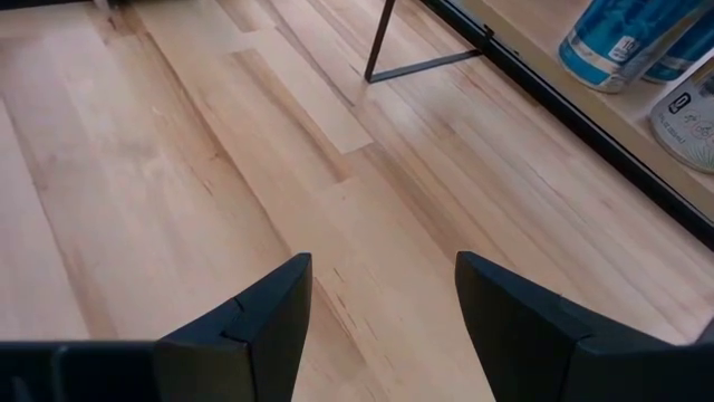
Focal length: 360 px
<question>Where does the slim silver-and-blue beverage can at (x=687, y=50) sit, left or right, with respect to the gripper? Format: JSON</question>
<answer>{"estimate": "right"}</answer>
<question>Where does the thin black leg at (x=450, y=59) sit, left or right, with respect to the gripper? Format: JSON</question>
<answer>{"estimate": "right"}</answer>
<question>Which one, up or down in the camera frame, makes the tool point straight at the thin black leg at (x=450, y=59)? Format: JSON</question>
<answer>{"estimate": "up"}</answer>
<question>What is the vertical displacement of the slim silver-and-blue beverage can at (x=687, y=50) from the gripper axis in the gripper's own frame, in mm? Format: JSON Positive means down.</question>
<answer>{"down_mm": -67}</answer>
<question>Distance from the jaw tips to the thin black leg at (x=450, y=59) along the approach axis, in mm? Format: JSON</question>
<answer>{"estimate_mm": 423}</answer>
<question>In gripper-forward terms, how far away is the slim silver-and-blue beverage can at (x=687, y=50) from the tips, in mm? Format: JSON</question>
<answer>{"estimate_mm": 164}</answer>
